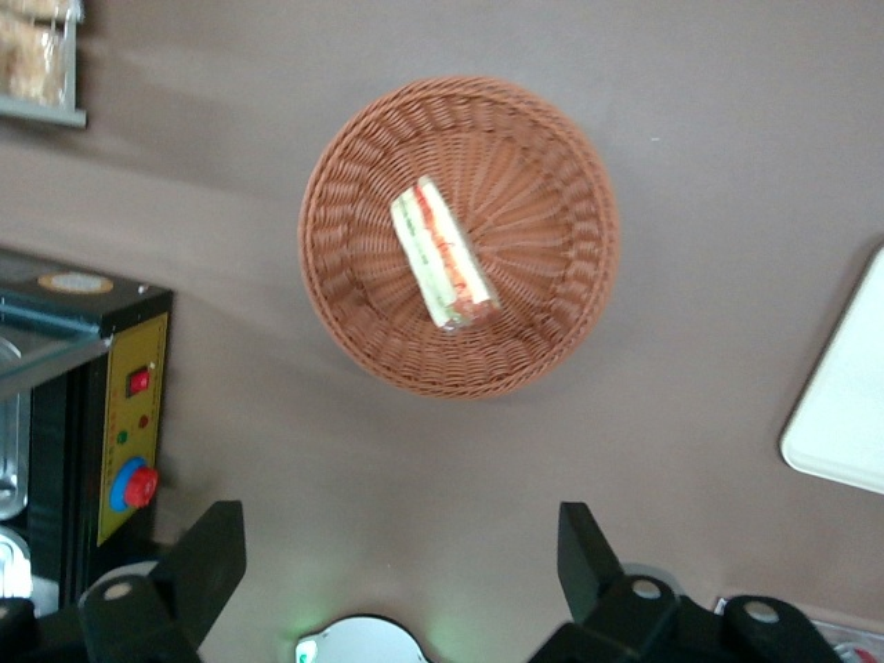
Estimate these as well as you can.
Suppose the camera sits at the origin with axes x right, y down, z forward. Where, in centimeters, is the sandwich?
(-0.6, -7.4, 45.7)
